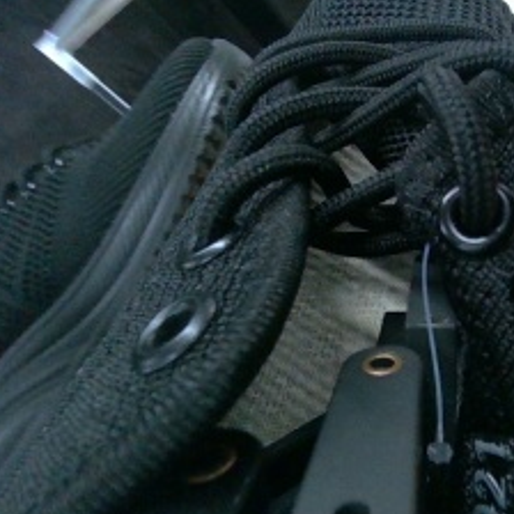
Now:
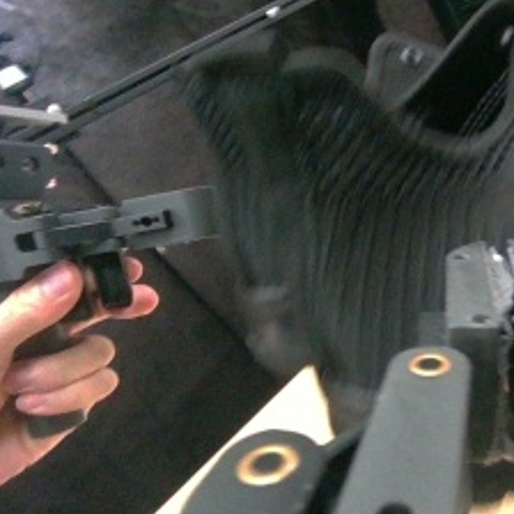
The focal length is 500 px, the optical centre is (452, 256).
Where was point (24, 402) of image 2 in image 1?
out of view
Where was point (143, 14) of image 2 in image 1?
out of view
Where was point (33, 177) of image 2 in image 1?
out of view
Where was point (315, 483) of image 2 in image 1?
on the gripper
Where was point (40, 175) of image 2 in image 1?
out of view
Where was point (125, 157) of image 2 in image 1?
out of view
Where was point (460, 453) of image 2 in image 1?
on the gripper
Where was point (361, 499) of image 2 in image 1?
on the gripper
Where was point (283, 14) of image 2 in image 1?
out of view
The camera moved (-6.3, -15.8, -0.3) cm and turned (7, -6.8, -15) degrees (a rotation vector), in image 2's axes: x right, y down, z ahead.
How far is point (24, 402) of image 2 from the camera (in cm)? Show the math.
Match in image 1: out of view, so can't triangulate
Depth by eye ≈ 23.3 cm
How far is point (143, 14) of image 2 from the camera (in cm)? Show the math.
Match in image 1: out of view, so can't triangulate
Depth by eye ≈ 110.1 cm
